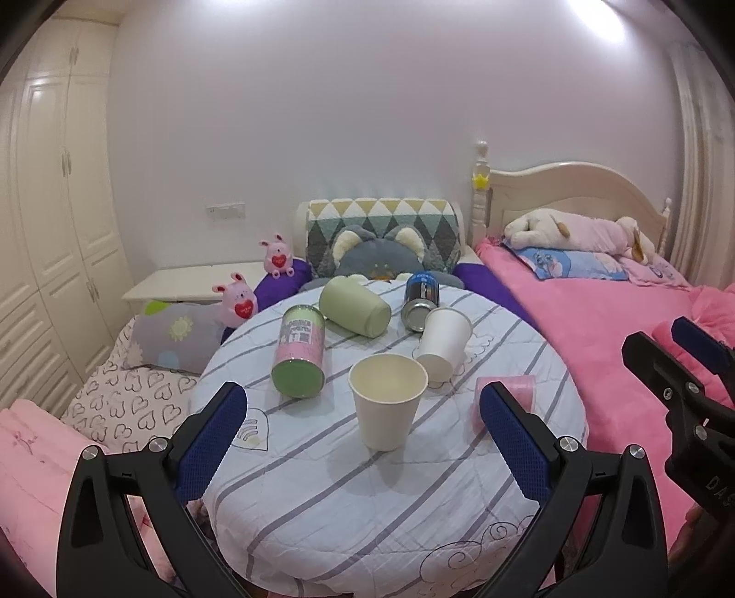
- Estimate how far from the lens the pale green tumbler at x=355, y=309 is. I need it in cm. Leave out the unit.
= 42.6
- Quick one: depth of the pink-labelled green tin at x=299, y=358 in cm? Leave out the unit.
= 30.6
- From the viewpoint of this shot, is the blue can at x=420, y=299 under 17 centimeters away? Answer yes or no.
= No.
- Depth to the round table at x=367, y=515, please. I need it in cm. Leave out the unit.
= 19.7
- The blue can at x=420, y=299 is how far from the pink-labelled green tin at x=299, y=358 in cm? Leave out the unit.
= 20.9
- Q: distance between the pale green tumbler at x=355, y=309 and the round table at x=367, y=515 in cm? Leave out the unit.
= 28.9
- Give me the direct distance from point x=430, y=299 to point x=294, y=420. I need it in cm. Leave out the unit.
= 26.5
- Depth estimate for point x=328, y=95, please. I need it in cm. Leave out the unit.
= 100.7
